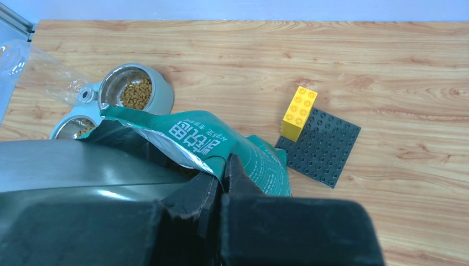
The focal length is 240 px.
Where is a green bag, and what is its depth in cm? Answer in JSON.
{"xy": [192, 137], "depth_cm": 13.4}
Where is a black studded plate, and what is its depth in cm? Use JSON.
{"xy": [318, 153], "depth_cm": 44.8}
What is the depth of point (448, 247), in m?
0.385
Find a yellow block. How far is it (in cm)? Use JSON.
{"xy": [300, 107], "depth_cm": 37.3}
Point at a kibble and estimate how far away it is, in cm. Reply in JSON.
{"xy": [135, 94], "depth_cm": 53.1}
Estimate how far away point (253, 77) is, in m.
0.517
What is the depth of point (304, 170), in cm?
44.3
